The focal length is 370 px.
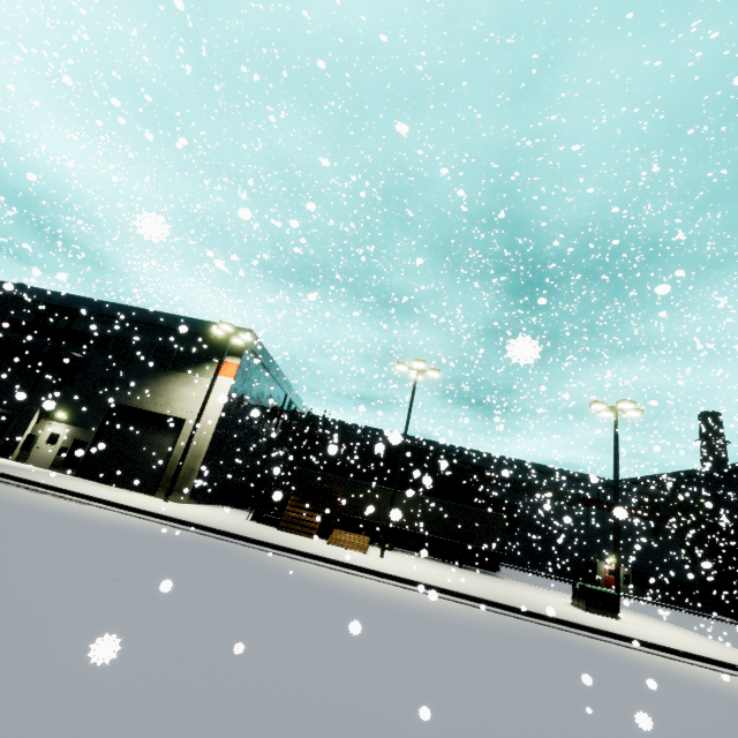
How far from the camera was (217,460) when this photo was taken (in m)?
23.3

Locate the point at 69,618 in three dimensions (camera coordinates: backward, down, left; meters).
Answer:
(-4.86, 3.29, 3.94)

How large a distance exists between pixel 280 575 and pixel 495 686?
6.09 meters

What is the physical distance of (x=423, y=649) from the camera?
6.99 meters

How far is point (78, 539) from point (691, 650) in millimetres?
18826

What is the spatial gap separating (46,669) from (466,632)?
8420 mm

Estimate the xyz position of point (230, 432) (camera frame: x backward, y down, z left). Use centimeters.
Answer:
(-2430, 421, 915)

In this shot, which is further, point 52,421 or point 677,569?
point 677,569

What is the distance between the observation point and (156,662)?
4.32m

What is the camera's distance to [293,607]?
25.1 ft

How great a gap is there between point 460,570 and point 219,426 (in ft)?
53.4

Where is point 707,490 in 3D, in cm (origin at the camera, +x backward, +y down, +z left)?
(-4494, 1482, -4122)

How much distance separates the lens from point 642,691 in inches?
305

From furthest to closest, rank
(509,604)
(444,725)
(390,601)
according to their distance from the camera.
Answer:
(509,604)
(390,601)
(444,725)

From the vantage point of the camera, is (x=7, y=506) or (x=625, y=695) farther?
(x=7, y=506)

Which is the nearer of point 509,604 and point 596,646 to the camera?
point 596,646

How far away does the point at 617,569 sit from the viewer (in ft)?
55.6

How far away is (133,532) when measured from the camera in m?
11.1

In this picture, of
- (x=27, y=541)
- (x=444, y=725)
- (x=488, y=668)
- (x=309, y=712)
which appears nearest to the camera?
(x=309, y=712)

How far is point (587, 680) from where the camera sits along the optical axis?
706cm

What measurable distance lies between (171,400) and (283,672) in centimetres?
2106

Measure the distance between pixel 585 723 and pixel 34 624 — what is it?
7675mm

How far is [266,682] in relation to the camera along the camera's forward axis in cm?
447
